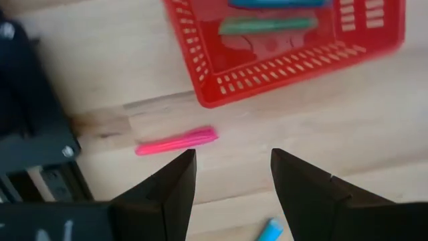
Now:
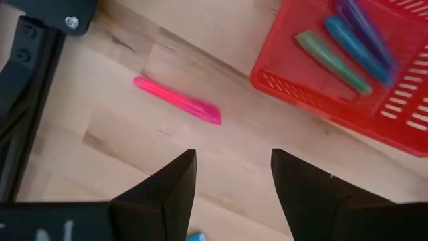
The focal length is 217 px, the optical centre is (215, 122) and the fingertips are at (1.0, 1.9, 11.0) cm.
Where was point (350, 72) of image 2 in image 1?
[284, 22]
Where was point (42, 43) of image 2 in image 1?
[64, 176]
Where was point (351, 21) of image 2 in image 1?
out of view
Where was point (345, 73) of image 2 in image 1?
[280, 27]
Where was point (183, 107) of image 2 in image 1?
[184, 145]
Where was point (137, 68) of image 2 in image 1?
[132, 143]
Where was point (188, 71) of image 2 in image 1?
[169, 117]
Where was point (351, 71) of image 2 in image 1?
[285, 20]
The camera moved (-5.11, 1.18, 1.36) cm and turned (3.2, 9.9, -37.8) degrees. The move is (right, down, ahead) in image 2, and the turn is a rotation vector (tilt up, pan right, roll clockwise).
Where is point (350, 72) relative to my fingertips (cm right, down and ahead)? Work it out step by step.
Same point in image 1: (284, 22)
Lens distortion: small
Corrected for the turn = (284, 22) rotated by (-3.2, -9.9, 37.8) degrees = (285, 87)
Disparity in x = 285 - 350 = -65 px
Pixels from centre = 285 - 215 = 70 px
Depth = (focal length * move right - pixels from centre * move ahead) / disparity = (217 * (-5.11) - 70 * 1.36) / (-65) = (-1108.87 - 95.2) / (-65) = -1204.07 / (-65) = 18.5 cm
Right of the camera = (x - centre x) * depth / focal length = (350 - 215) * 18.5 / 217 = 11.5 cm
Down from the camera = (y - centre y) * depth / focal length = (72 - 122) * 18.5 / 217 = -4.3 cm
From the fingertips = (right, down, depth) - fingertips = (11.5, -4.3, 18.5) - (1.0, 1.9, 11.0) = (10.5, -6.2, 7.5) cm
Would the fingertips close on that exact spot? no
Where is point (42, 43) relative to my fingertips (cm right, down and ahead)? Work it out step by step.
Same point in image 1: (64, 176)
Lens distortion: small
Corrected for the turn = (64, 176) rotated by (-3.2, -9.9, 37.8) degrees = (-4, 63)
Disparity in x = -4 - 42 = -46 px
Pixels from centre = -4 - 215 = -219 px
Depth = (focal length * move right - pixels from centre * move ahead) / disparity = (217 * (-5.11) - (-219) * 1.36) / (-46) = (-1108.87 - (-297.84)) / (-46) = -811.03 / (-46) = 17.6 cm
Right of the camera ≈ -14.2 cm
Down from the camera ≈ -6.6 cm
From the fingertips = (right, down, depth) - fingertips = (-14.2, -6.6, 17.6) - (1.0, 1.9, 11.0) = (-15.2, -8.5, 6.6) cm
Would the fingertips close on that exact spot? no
